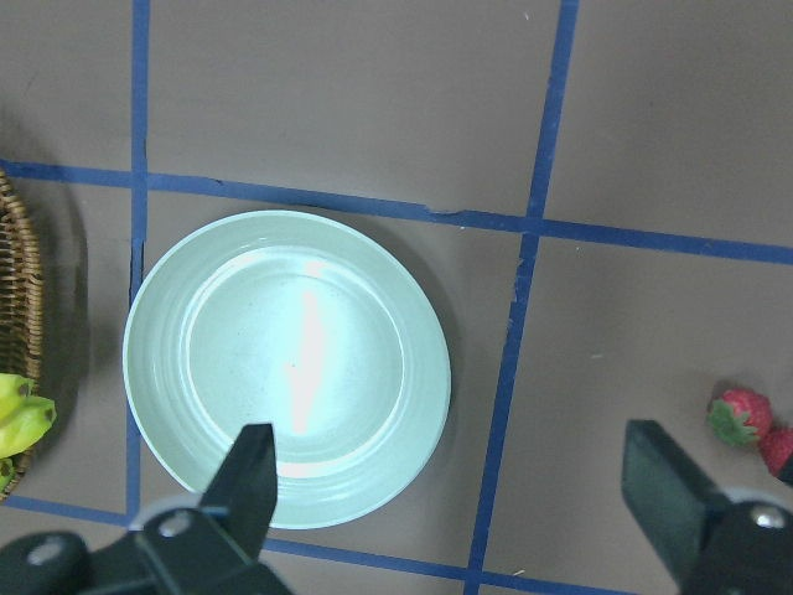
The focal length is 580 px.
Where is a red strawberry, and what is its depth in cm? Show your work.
Location: (739, 415)
Edge pixels: (740, 389), (740, 444)
Apparent size = 444 − 389 = 55 px
Physical size ≈ 3.1 cm
Distance from the camera = focal length × physical size ÷ apparent size = 580 × 3.1 ÷ 55 = 32.7 cm
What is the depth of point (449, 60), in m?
0.32
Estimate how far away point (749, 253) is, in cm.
33.2
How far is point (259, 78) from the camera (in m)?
0.33
